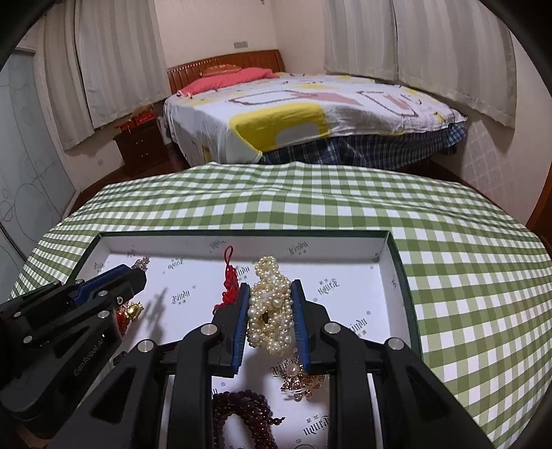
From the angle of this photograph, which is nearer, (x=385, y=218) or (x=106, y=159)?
(x=385, y=218)

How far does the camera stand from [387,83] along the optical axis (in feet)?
3.468

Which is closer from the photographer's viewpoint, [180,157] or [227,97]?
[227,97]

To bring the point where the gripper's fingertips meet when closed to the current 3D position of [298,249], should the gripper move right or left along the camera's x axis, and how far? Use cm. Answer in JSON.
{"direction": "right", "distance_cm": 2.4}

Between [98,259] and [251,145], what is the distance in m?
0.321

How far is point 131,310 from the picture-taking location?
0.527 ft

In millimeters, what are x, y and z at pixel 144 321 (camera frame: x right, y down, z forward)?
(-114, 77, 159)

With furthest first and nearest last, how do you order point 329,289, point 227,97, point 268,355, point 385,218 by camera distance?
1. point 227,97
2. point 385,218
3. point 329,289
4. point 268,355

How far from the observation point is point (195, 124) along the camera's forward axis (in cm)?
57.3

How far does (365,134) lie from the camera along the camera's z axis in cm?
48.5

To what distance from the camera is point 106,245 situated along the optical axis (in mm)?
223

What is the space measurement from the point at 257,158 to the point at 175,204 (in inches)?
7.26

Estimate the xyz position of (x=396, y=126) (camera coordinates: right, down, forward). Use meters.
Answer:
(0.411, -0.354, 0.522)

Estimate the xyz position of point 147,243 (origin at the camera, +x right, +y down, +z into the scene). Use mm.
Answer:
(-134, 7, 206)

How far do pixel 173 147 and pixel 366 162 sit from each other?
2150mm

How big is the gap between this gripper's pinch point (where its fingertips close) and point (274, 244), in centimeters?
5.9

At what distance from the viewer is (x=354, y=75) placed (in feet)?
4.108

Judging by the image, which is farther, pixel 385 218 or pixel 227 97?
pixel 227 97

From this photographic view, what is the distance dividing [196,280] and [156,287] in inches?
1.78

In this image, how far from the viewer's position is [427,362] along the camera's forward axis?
0.104 metres

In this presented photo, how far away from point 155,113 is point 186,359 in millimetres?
2367

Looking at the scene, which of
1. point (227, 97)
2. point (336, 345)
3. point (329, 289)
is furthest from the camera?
point (227, 97)

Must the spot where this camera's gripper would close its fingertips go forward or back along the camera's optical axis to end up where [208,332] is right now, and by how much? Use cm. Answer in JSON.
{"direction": "back", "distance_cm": 5.6}

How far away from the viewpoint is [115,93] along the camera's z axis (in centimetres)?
132.4

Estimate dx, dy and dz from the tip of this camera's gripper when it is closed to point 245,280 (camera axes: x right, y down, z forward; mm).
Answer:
(-21, 1, 52)

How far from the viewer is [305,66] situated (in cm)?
175.3

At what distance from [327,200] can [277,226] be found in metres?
0.068
